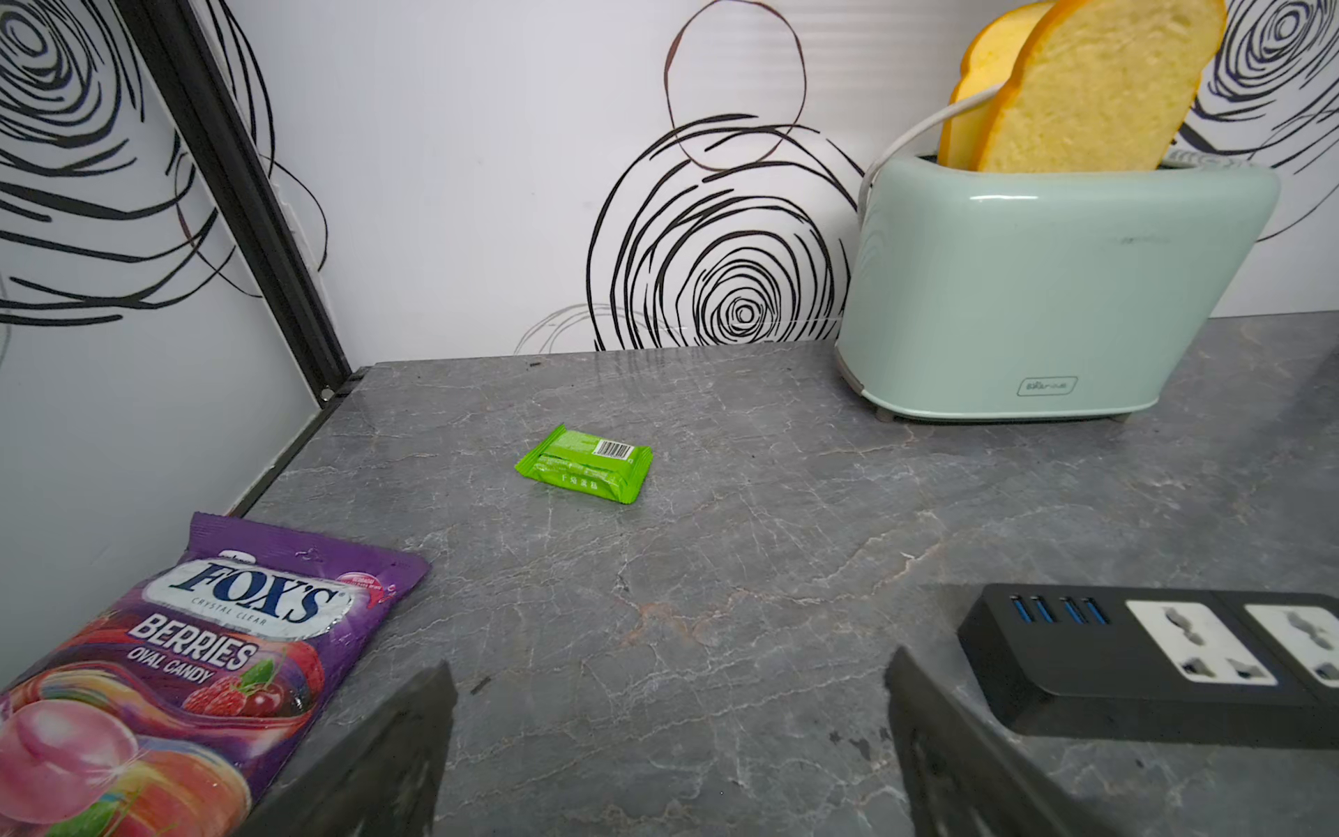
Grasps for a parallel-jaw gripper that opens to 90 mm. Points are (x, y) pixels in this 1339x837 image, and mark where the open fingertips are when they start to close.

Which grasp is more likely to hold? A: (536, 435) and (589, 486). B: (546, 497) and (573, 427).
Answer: B

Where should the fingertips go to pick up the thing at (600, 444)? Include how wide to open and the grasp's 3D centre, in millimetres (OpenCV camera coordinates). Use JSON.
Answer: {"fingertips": [[568, 510], [616, 437]], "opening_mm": 75, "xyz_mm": [-49, 31, 324]}

